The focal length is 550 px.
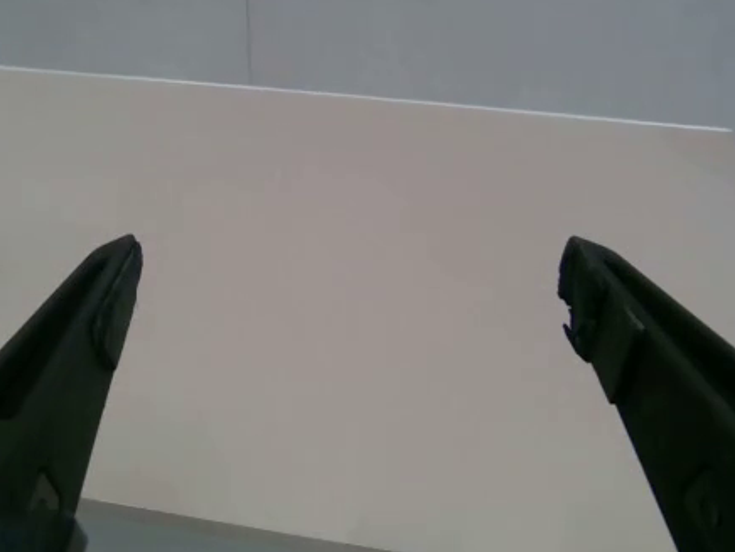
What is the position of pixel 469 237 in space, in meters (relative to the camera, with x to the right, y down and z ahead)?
(0.082, -0.032, 0.464)

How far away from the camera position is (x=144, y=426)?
30.9cm

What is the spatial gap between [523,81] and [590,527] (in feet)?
1.895

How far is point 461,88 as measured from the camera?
0.739 meters

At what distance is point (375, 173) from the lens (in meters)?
0.515

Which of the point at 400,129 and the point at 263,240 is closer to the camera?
the point at 263,240

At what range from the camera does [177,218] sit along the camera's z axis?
17.21 inches

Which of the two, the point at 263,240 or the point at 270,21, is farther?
the point at 270,21

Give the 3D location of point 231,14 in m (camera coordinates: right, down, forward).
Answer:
(-0.175, -0.336, 0.687)

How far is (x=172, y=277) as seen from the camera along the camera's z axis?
15.40 inches

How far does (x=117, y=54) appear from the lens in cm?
72.1

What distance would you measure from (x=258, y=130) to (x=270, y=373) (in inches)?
11.49

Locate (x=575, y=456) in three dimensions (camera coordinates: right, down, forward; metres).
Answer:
(0.120, 0.106, 0.335)

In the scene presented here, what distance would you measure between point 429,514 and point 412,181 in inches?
11.80

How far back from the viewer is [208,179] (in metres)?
0.479

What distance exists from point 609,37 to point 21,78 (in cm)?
69.7

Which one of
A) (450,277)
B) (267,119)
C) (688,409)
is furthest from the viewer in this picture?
(267,119)

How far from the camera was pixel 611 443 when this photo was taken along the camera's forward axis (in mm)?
344

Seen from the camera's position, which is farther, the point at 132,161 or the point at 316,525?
the point at 132,161

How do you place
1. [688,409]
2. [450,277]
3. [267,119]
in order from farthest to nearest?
1. [267,119]
2. [450,277]
3. [688,409]

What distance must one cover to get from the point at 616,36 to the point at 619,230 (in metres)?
0.333

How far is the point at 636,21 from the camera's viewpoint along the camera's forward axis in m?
0.678

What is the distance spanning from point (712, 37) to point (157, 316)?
0.712m
